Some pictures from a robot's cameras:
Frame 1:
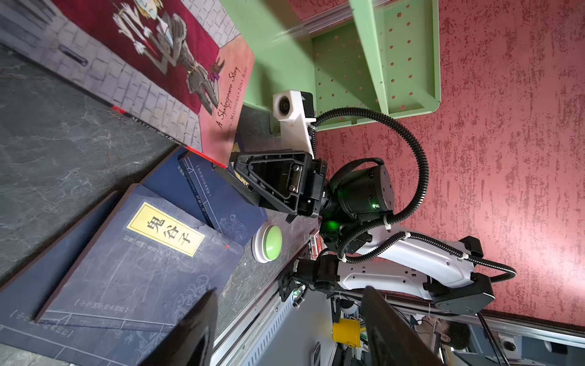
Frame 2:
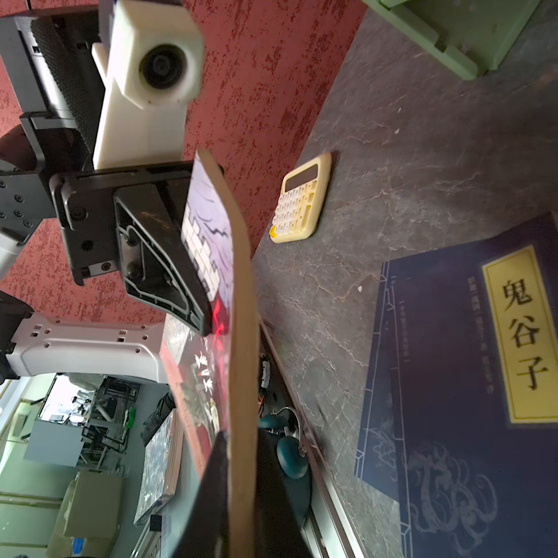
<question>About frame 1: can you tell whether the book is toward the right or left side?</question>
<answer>left</answer>
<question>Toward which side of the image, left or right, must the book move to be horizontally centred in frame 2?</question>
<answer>left</answer>
